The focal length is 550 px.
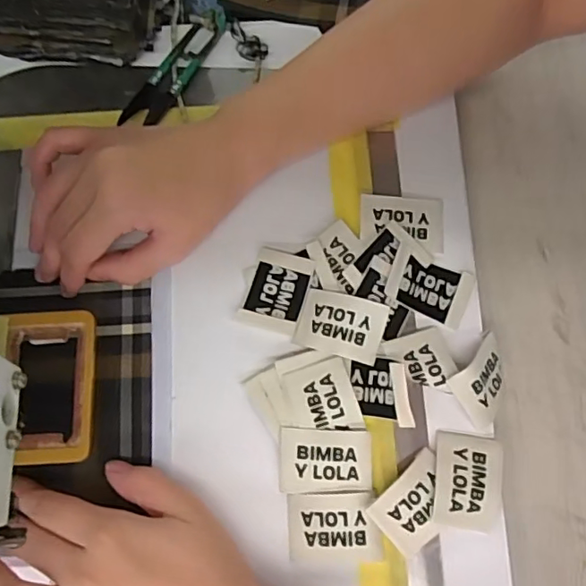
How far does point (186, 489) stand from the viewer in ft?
0.915

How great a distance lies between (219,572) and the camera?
0.250 meters

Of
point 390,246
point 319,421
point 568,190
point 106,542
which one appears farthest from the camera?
point 568,190

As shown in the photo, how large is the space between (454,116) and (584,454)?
8.45 inches

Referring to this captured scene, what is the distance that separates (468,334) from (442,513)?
0.098m

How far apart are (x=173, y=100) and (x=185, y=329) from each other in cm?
15.4

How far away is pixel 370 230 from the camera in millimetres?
329

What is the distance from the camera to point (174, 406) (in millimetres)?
304

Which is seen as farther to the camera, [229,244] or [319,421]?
[229,244]

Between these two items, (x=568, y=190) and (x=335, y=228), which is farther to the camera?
(x=568, y=190)

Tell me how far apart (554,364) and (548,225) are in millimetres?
87

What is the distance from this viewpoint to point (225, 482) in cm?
29.5

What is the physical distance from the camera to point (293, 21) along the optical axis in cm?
37.8

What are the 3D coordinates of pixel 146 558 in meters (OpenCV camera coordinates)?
(-0.068, 0.123, 0.249)

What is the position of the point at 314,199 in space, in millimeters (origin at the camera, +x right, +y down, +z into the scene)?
(13, -57, 338)

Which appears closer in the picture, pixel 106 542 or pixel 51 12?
pixel 106 542

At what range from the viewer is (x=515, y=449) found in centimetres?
31.5

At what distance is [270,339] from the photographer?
309mm

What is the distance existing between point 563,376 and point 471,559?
0.389 ft

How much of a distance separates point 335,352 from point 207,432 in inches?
3.32

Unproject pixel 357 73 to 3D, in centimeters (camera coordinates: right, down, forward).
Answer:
(3.7, -12.5, 31.9)

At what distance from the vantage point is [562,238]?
349mm

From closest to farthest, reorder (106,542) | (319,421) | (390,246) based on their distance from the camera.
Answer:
(106,542)
(319,421)
(390,246)
